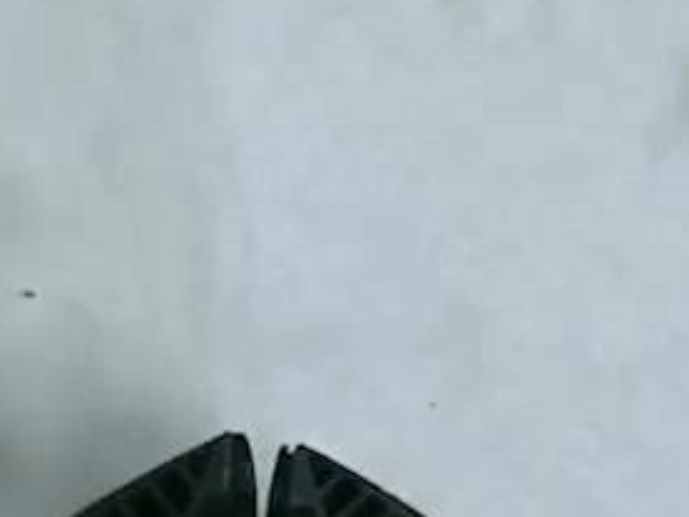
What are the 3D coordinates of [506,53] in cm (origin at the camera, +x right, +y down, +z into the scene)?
(2.2, -2.8, 15.5)

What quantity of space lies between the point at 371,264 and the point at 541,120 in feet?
0.105

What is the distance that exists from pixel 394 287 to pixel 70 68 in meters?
0.049

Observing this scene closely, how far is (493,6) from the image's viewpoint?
0.155m

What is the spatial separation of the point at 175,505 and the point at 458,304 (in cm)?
5.2

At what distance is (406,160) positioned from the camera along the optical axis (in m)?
0.149

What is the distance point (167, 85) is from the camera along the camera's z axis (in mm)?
140

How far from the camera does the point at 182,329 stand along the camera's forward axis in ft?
0.452

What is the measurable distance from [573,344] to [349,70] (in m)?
0.048

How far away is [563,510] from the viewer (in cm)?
15.2

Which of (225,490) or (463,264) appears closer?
(225,490)

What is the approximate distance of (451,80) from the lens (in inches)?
5.99

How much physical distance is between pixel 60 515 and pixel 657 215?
9.1 cm

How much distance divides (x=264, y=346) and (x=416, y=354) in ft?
0.067

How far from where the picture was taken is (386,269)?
0.147 meters

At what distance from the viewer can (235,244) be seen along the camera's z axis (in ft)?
0.462

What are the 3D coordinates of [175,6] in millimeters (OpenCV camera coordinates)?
(-21, -32, 141)

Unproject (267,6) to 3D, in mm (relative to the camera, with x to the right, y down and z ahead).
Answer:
(-10, -33, 145)

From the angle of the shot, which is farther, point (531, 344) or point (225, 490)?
point (531, 344)

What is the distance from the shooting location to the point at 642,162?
6.30 inches
